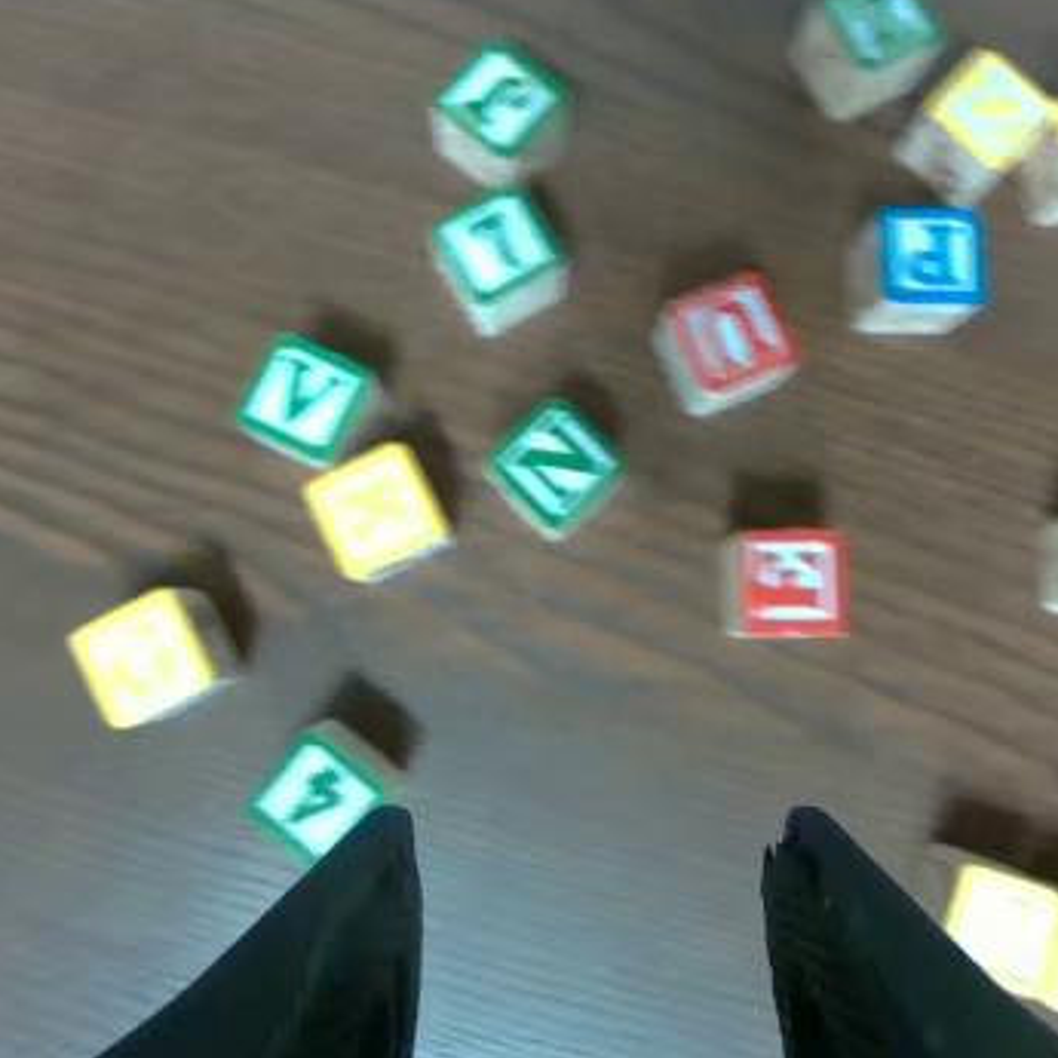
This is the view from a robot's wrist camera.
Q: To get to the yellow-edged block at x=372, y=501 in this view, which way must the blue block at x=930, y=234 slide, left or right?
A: left
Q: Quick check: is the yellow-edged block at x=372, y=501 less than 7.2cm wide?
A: yes
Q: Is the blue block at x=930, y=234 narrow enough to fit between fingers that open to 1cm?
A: no
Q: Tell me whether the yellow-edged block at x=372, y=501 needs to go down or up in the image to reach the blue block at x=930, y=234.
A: up
